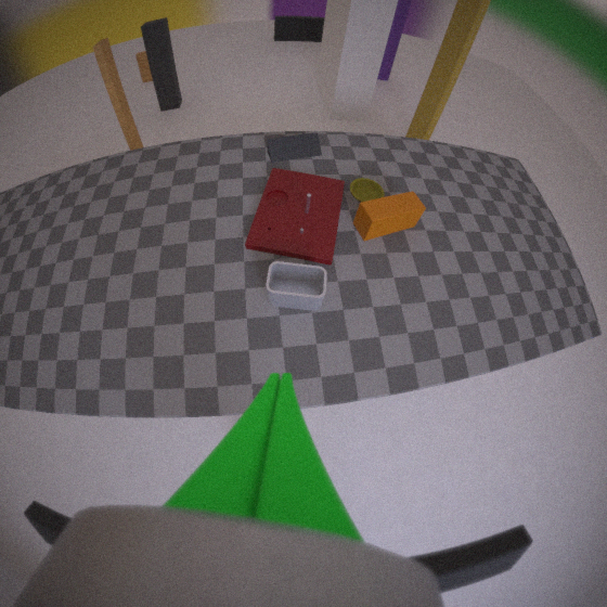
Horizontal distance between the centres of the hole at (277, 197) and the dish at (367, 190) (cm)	17.1
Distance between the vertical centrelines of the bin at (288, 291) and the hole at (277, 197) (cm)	18.1
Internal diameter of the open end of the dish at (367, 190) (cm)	5.9
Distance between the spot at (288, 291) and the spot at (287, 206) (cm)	15.6
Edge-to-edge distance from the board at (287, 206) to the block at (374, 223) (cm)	2.6
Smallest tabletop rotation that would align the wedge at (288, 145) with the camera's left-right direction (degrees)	18
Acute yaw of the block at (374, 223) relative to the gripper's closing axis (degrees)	22
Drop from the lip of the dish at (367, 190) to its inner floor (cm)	1.1
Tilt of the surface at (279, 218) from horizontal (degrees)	0
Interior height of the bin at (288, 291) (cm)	4.3
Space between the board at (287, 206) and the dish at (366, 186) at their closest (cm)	1.1
